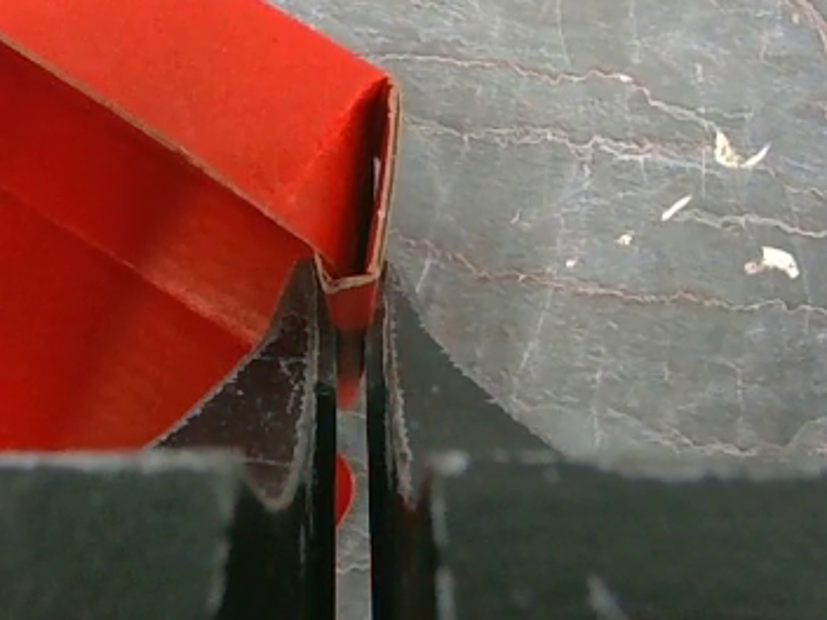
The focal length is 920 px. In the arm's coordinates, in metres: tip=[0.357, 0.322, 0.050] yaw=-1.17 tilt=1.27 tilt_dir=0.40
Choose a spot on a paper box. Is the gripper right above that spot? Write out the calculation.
Paper box: at (27, 233)
Spot straight below the gripper: (350, 287)
Gap right in the picture ~ -0.059 m
Gap up in the picture ~ 0.015 m
Picture right, in the arm's axes = (cos(yaw), sin(yaw)) = (cos(-1.17), sin(-1.17)) = (0.390, -0.921)
Picture up, in the arm's axes = (-sin(yaw), cos(yaw)) = (0.921, 0.390)
Move = gap right * picture right + gap up * picture up = -0.059 * (0.390, -0.921) + 0.015 * (0.921, 0.390) = (-0.009, 0.060) m
Goal = tip + move = (0.357, 0.322) + (-0.009, 0.060) = (0.348, 0.382) m
Distance to move = sqrt((-0.009)**2 + 0.060**2) = 0.061 m
Lined up (within 0.02 m)? 0.061 >= 0.02, so no
